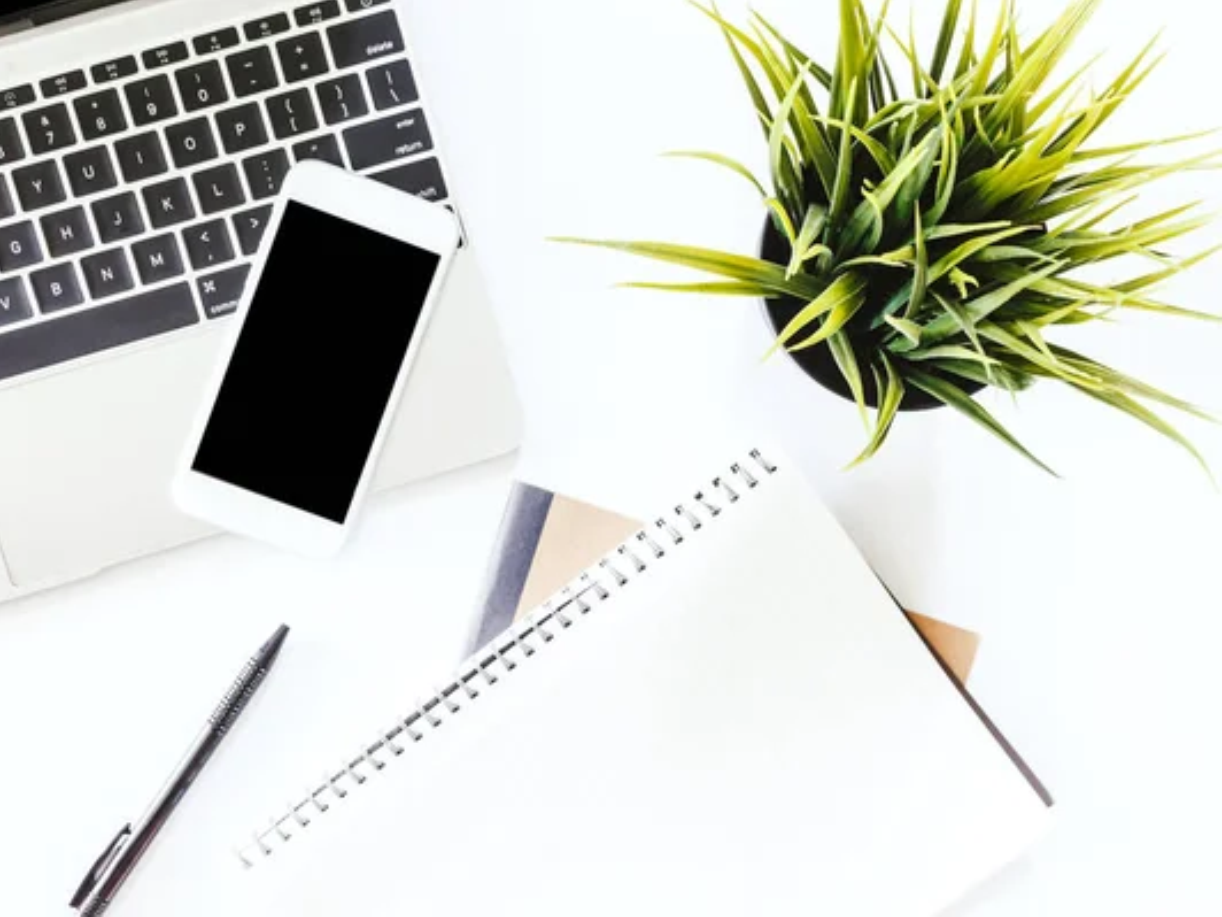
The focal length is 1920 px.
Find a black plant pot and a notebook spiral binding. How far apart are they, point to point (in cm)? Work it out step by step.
Black plant pot: at (857, 338), depth: about 65.4 cm
Notebook spiral binding: at (517, 649), depth: about 69.6 cm
Gap in the image plane: about 16.0 cm
Depth gap = 69.6 - 65.4 = 4.2 cm
Straight-line distance = sqrt(gap in the image plane^2 + depth gap^2) = sqrt(16.0^2 + 4.2^2) = 16.5 cm
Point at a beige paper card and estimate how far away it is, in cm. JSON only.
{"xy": [609, 529], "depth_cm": 73.6}
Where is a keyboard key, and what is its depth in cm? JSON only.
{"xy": [72, 336], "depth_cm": 70.1}
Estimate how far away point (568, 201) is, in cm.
73.6
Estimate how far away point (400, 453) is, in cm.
72.3
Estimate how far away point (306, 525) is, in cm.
72.2
